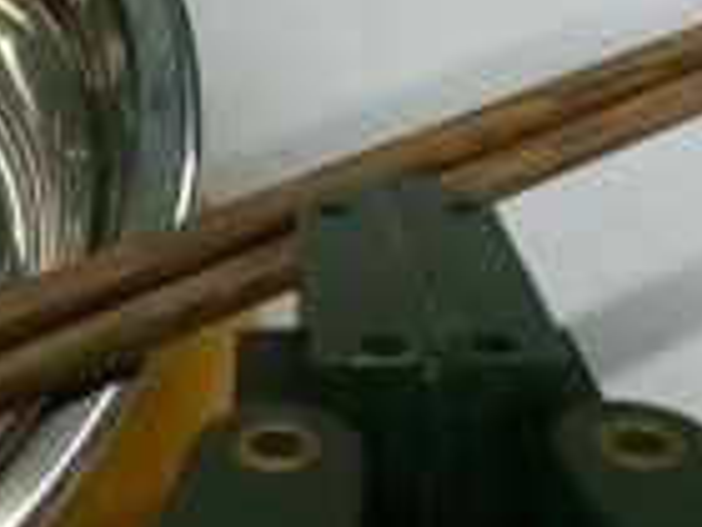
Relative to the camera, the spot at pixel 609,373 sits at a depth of 16.5 centimetres.
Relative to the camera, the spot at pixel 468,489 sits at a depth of 8.0 centimetres.
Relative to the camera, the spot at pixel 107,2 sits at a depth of 13.0 centimetres.
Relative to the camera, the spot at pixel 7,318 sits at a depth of 10.7 centimetres.
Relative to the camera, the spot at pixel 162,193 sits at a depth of 11.8 centimetres.
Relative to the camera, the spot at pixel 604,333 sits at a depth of 16.8 centimetres.
